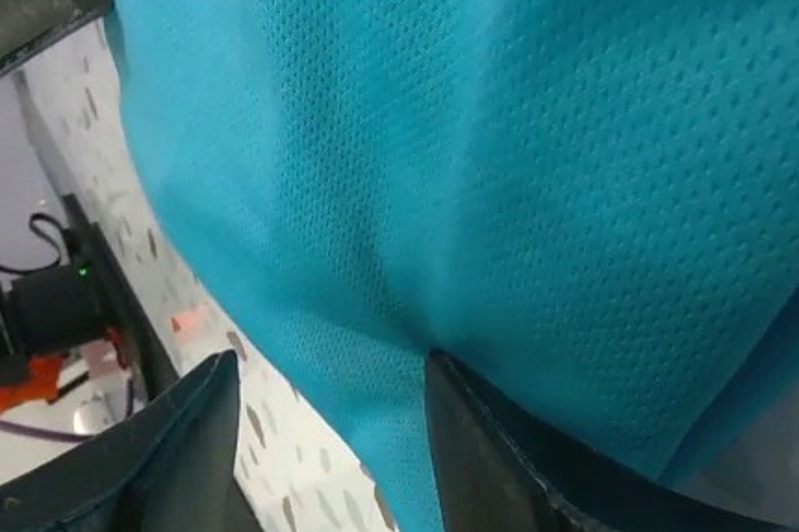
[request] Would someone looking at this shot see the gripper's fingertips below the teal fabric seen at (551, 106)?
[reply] Yes.
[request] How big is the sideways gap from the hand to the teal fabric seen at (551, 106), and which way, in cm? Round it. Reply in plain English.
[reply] The off-center distance of the teal fabric from the gripper centerline is 3 cm right.
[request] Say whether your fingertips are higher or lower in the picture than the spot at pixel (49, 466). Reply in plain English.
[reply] In the picture, the fingertips appear higher than the spot at pixel (49, 466).
